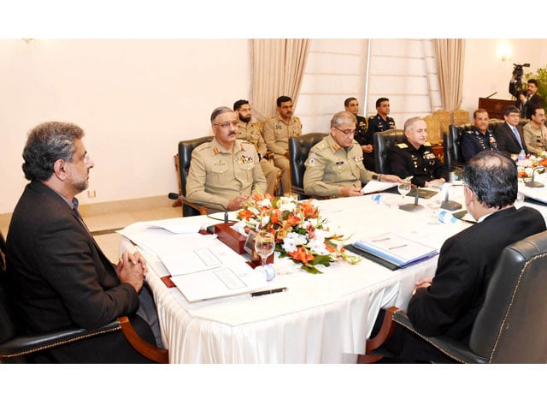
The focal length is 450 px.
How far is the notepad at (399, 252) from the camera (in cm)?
209.4
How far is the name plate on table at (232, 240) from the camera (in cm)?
210.9
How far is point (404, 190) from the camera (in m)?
2.80
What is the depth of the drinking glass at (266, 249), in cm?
178.2
